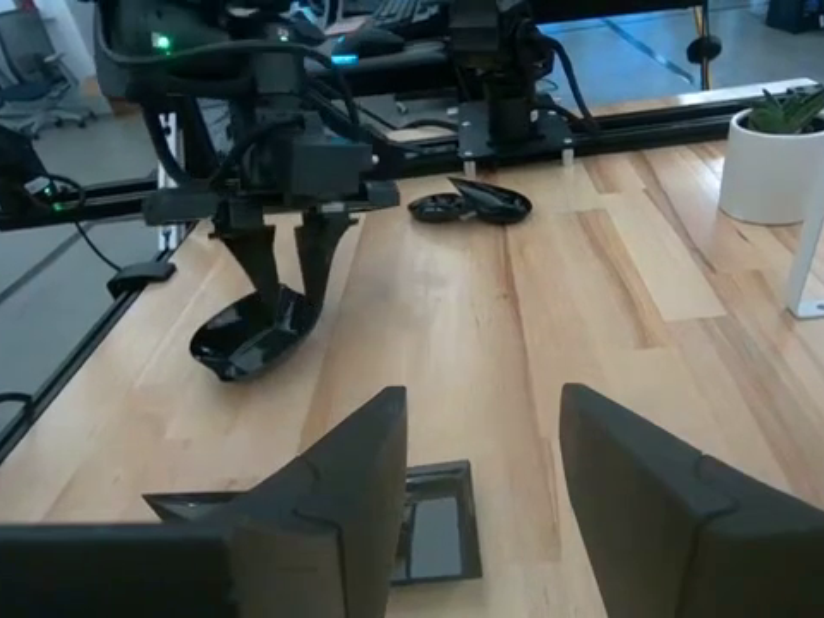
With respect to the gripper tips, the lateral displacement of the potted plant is 24.5 cm right.
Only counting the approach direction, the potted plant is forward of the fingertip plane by 33.7 cm.
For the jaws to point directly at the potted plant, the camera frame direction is up.
